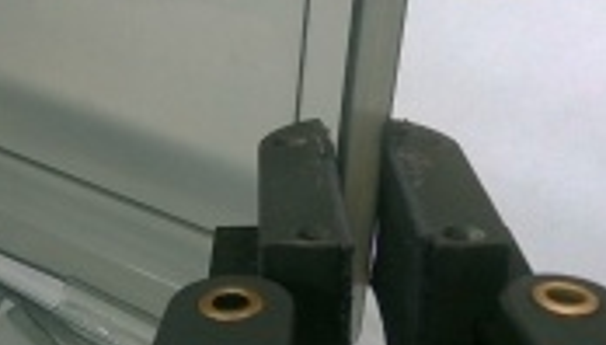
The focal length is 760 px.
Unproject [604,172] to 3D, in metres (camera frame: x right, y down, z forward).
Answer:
(0.066, 0.000, 0.166)

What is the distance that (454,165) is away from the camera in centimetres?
9.4

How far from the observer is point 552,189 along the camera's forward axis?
166 mm

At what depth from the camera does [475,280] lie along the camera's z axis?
0.253ft

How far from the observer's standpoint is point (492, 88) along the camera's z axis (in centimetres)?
18.8

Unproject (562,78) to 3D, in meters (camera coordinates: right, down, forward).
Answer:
(0.063, -0.023, 0.186)

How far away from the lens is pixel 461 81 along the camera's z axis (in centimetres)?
19.2

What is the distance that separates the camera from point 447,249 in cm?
7.6

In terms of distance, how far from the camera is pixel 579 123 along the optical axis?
0.18 m

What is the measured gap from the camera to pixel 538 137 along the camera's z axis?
0.577ft

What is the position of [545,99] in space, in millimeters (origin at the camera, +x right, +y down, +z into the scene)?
(58, -17, 183)

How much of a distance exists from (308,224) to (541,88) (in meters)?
0.12

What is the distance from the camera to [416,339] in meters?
0.08
